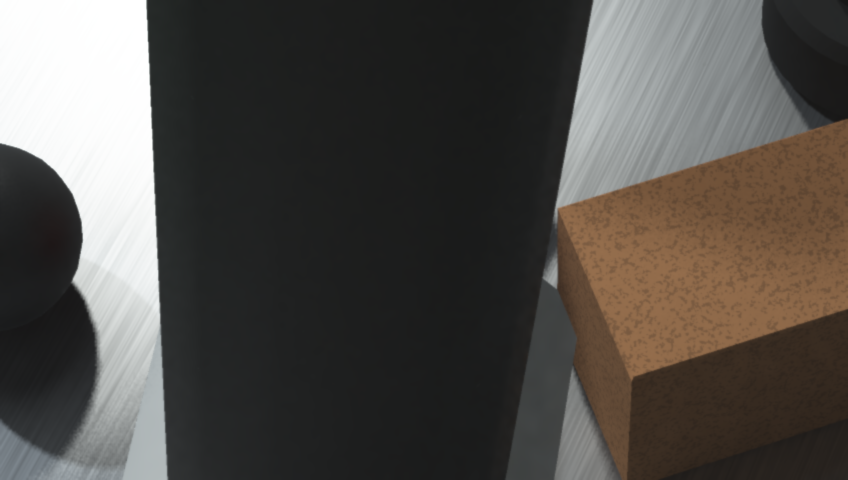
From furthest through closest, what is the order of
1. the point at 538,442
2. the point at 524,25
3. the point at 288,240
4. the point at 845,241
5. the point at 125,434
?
the point at 125,434 → the point at 845,241 → the point at 538,442 → the point at 288,240 → the point at 524,25

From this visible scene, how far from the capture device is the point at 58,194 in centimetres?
86.1

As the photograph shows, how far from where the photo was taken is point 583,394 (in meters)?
0.87

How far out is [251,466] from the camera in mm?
616

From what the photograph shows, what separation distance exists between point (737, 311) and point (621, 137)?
126 mm

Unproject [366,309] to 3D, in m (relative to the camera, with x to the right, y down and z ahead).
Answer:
(-0.011, 0.013, 0.545)

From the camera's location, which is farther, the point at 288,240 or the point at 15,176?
the point at 15,176

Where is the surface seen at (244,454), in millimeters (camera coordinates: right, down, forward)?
(-38, 45, 613)

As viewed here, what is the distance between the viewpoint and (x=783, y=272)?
0.81 metres

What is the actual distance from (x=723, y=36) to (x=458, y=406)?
36.3cm

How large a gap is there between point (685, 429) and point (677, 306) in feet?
0.14

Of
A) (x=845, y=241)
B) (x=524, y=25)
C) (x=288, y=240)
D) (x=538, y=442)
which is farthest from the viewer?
(x=845, y=241)

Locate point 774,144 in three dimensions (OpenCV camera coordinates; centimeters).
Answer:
(10.0, -2.7, 83.2)

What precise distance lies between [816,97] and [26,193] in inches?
9.79

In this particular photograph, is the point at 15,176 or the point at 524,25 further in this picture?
the point at 15,176

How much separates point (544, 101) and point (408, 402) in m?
0.10

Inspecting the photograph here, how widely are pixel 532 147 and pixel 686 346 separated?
28.4cm

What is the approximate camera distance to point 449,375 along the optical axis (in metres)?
0.58

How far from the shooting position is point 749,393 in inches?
32.48

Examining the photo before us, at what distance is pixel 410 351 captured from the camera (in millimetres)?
565

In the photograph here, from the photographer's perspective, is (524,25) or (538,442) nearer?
(524,25)

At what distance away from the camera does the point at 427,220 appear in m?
0.52

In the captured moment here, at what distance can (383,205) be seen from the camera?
513 millimetres
